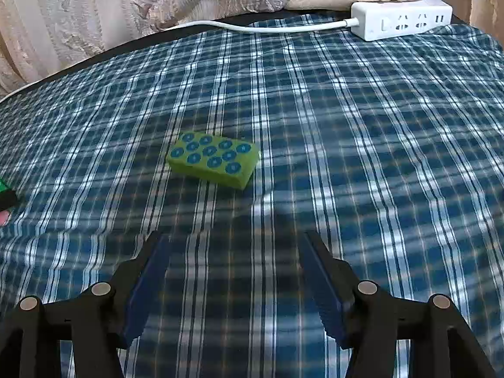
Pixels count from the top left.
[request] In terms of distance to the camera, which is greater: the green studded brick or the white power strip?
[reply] The white power strip.
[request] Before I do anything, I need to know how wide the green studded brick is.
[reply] 0.03 m.
